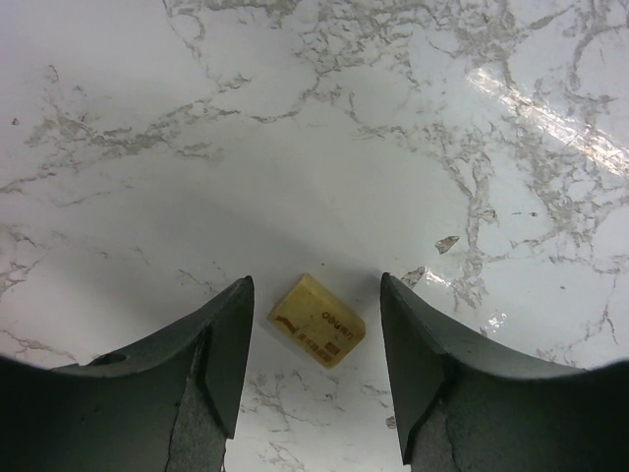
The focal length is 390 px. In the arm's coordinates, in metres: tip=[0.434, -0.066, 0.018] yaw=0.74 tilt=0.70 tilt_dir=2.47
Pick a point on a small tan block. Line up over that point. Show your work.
Small tan block: at (309, 315)
Going straight down, the gripper lands at: (316, 285)
Offset right in the image ~ -0.002 m
Offset up in the image ~ -0.008 m
Image right, in the arm's axes = (cos(yaw), sin(yaw)) = (cos(0.74), sin(0.74)) = (0.738, 0.674)
Image up, in the arm's axes = (-sin(yaw), cos(yaw)) = (-0.674, 0.738)
Move = offset right * image right + offset up * image up = -0.002 * (0.738, 0.674) + (-0.008) * (-0.674, 0.738) = (0.004, -0.007) m
New position = tip + move = (0.434, -0.066) + (0.004, -0.007) = (0.438, -0.073) m
Length of the move = sqrt(0.004**2 + (-0.007)**2) = 0.008 m
Lined up before moving (within 0.02 m)? 0.008 < 0.02, so yes
